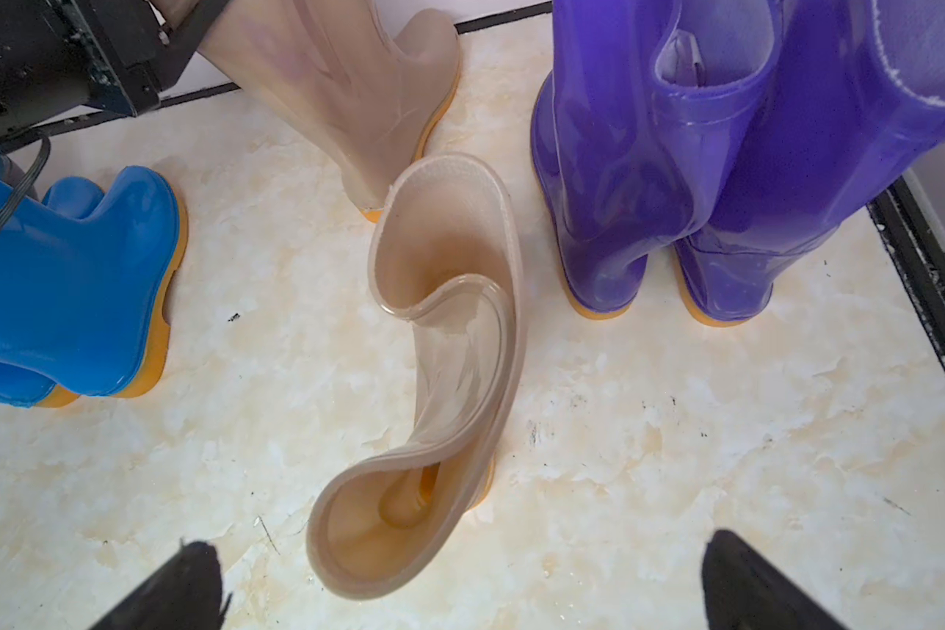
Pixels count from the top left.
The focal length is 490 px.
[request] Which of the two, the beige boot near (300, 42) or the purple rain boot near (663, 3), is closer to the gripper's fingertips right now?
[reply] purple rain boot
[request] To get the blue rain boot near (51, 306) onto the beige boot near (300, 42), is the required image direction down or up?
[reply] up
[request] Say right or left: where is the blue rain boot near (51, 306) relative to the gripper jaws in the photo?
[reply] left
